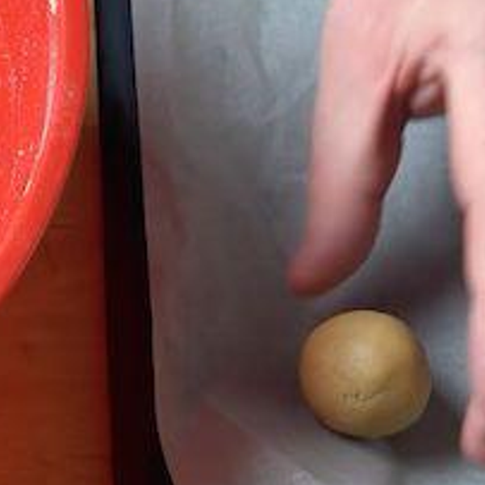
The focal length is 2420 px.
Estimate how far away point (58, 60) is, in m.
0.526
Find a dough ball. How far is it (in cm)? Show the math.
Location: (365, 374)
Edges: (309, 336), (422, 413)
Size in pixels = sqrt((422 - 309)^2 + (413 - 336)^2) = 137 px
Actual size: about 3.2 cm
Distance = focal length * actual size / size in pixels = 2420 * 3.2 / 137 = 56.5 cm
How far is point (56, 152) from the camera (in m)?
0.516
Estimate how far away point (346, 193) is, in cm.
55.1
